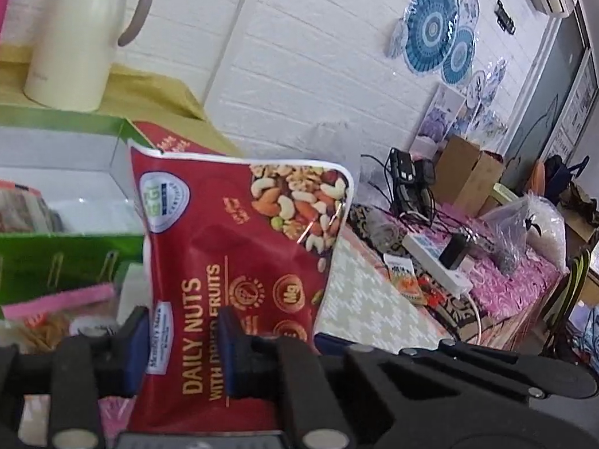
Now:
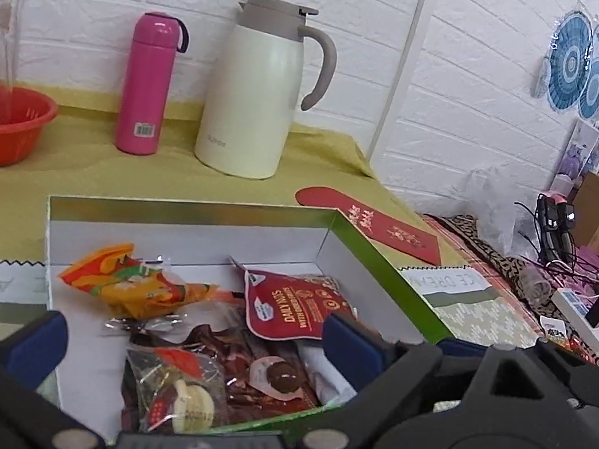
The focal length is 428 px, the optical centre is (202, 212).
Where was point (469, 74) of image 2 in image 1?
[312, 29]
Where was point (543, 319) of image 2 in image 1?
[387, 257]
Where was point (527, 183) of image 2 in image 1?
[382, 141]
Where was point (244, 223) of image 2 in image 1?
[31, 125]
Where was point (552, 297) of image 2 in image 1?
[403, 242]
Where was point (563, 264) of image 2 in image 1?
[421, 216]
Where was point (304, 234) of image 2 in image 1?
[92, 141]
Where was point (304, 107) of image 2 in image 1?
[121, 43]
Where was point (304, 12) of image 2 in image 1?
out of view
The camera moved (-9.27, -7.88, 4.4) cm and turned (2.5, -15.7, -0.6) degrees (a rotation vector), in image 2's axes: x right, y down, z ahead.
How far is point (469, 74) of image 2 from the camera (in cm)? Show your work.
In image 1: (312, 29)
Lens distortion: too large to triangulate
Depth by eye ≈ 76.8 cm
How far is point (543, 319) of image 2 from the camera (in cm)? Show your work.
In image 1: (387, 257)
Lens distortion: too large to triangulate
Depth by eye ≈ 58.7 cm
